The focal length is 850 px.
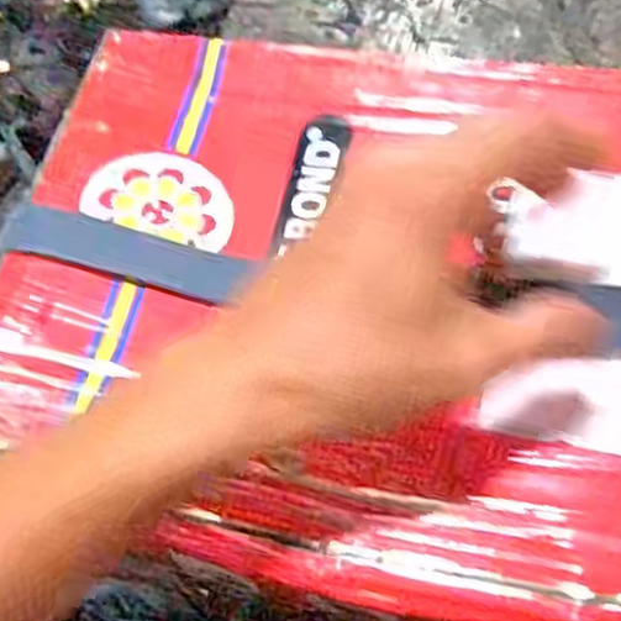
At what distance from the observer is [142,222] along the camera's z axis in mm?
386

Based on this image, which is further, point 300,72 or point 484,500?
point 300,72

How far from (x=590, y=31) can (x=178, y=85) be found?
94.3 cm

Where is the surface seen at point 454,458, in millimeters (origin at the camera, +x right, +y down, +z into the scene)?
(58, 59, 337)

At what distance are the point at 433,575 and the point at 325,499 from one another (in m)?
0.051

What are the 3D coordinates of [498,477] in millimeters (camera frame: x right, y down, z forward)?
(74, 66, 332)

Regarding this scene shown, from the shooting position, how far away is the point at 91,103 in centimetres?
41.6

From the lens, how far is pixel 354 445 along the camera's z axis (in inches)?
13.33

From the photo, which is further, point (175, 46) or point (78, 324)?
point (175, 46)

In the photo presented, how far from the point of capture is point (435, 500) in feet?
1.089

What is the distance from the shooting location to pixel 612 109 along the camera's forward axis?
39.7cm

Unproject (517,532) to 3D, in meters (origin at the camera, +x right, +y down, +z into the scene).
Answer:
(0.080, 0.085, 0.322)

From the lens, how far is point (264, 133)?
16.22 inches

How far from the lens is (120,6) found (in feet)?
4.031

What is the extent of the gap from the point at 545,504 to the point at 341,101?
0.687 ft

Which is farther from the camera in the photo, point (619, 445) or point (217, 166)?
point (217, 166)

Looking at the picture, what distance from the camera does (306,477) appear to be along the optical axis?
33.1 cm

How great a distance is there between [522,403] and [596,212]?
0.315 feet

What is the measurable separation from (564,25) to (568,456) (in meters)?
1.030

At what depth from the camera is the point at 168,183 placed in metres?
0.400

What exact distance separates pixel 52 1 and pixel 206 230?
38.34 inches
